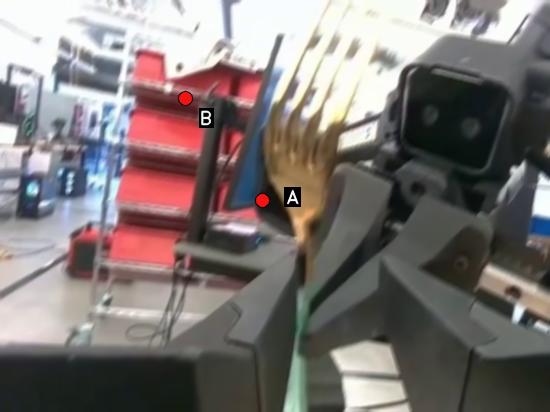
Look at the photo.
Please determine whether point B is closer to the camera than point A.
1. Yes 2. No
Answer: 2. No
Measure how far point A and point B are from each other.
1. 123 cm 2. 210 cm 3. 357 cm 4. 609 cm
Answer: 2. 210 cm
